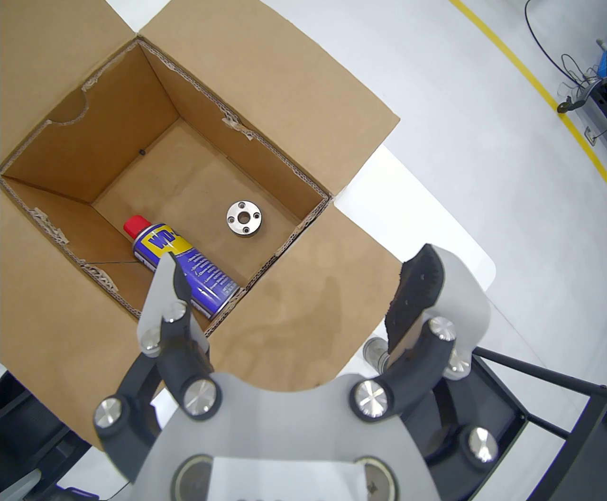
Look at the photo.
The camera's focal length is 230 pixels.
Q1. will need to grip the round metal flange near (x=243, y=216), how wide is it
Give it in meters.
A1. Best guess: 0.057 m.

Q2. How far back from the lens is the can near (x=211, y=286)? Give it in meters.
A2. 0.324 m from the camera.

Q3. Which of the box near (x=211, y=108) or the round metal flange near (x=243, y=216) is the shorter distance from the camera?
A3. The box is closer.

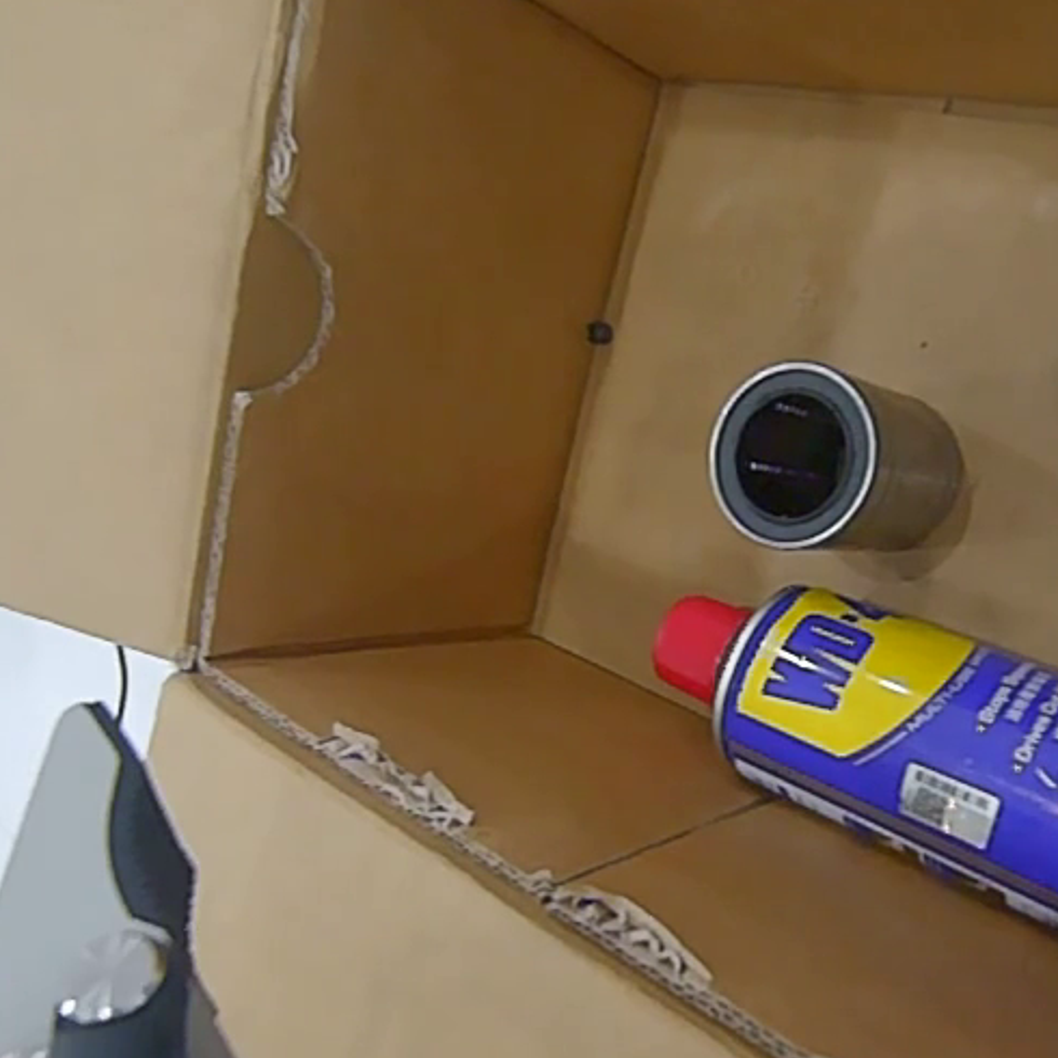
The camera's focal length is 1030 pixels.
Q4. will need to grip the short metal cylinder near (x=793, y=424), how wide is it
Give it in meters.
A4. Best guess: 0.047 m.

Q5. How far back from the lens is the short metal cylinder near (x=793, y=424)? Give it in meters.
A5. 0.302 m from the camera.

